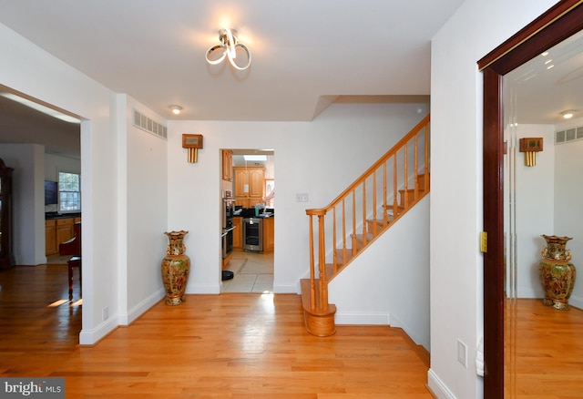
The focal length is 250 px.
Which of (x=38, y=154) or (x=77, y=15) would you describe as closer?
(x=77, y=15)

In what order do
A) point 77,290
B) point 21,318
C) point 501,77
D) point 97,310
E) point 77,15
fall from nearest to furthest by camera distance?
point 501,77 < point 77,15 < point 97,310 < point 21,318 < point 77,290

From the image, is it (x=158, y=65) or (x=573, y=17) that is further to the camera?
(x=158, y=65)

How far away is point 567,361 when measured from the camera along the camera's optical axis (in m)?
1.08

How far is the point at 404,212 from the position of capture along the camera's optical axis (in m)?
2.65

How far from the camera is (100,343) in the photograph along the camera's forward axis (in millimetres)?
2330

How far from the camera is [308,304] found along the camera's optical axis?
2.69 meters

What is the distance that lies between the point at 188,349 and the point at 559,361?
95.8 inches

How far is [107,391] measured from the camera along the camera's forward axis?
1749mm

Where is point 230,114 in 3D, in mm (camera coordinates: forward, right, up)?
(3297, -785, 1103)

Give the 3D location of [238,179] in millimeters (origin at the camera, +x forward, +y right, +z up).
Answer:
(7941, -1662, 611)

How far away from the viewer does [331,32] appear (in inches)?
64.9

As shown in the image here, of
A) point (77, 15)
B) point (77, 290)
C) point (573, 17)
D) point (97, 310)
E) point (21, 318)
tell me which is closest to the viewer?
point (573, 17)

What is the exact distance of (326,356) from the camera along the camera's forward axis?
2.12 m

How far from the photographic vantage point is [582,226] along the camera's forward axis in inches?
39.9

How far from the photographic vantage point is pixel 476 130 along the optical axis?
133 centimetres

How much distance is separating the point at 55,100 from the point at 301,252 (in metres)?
2.95

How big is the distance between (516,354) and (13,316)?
14.8ft

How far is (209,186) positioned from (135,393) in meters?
2.39

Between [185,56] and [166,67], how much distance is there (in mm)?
289

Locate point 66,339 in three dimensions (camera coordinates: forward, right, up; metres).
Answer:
(2.40, -2.12, -1.32)

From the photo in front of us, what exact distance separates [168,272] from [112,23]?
2.55 metres

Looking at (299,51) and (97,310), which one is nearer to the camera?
(299,51)
